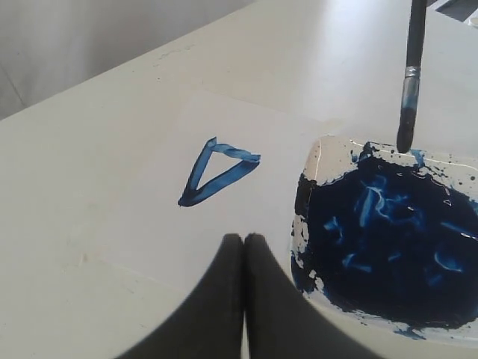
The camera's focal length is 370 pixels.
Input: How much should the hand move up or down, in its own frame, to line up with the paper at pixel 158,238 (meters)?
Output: 0.159m down
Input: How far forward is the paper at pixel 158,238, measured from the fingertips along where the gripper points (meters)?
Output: 0.266m
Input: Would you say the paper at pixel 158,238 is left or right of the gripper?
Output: left
